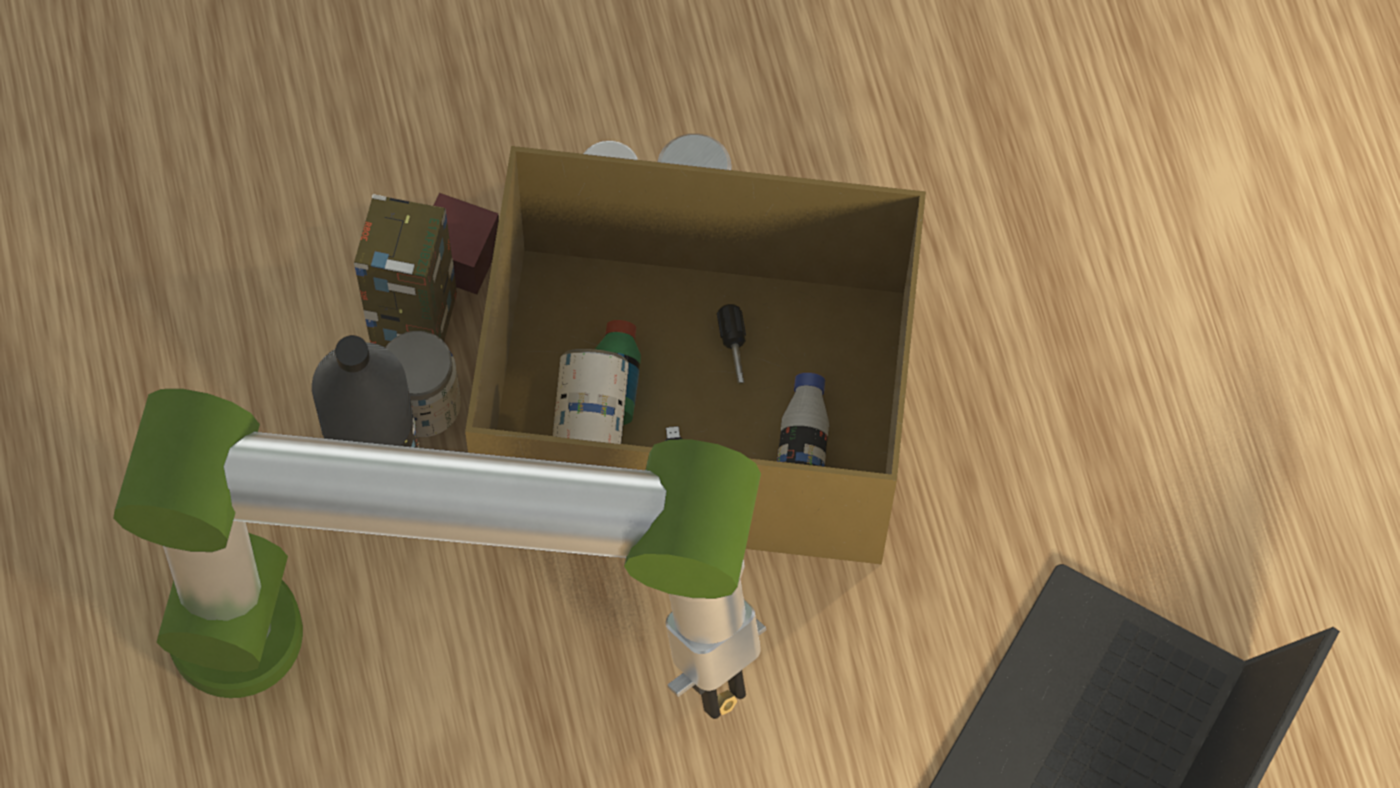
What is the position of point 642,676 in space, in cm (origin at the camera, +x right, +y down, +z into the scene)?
(-5.6, 27.3, 308.6)

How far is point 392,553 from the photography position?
3.13 meters

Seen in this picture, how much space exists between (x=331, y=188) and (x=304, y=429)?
0.27 meters

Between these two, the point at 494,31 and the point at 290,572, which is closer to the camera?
the point at 290,572

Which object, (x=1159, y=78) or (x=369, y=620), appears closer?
(x=369, y=620)

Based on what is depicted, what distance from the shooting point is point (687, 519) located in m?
2.72

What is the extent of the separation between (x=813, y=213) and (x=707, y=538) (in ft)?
1.66

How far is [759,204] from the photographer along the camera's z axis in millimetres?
3106

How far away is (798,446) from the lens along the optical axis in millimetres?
3130

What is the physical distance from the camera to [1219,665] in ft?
10.12

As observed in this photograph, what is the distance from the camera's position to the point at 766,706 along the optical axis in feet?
10.09

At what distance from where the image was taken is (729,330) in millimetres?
3203

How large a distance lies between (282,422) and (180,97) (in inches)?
15.29

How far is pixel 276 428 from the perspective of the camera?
3185 mm

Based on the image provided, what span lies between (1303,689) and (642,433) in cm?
70.9

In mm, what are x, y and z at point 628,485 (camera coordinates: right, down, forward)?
(-61, 78, 2733)
